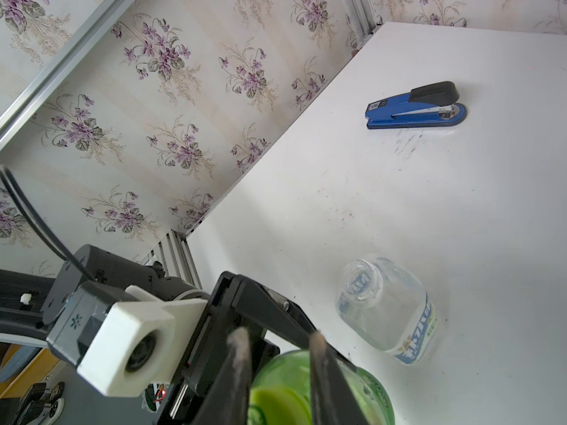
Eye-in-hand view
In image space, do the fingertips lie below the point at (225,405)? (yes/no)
No.
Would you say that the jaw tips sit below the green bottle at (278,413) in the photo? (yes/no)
No.
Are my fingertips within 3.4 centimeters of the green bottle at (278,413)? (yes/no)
Yes.
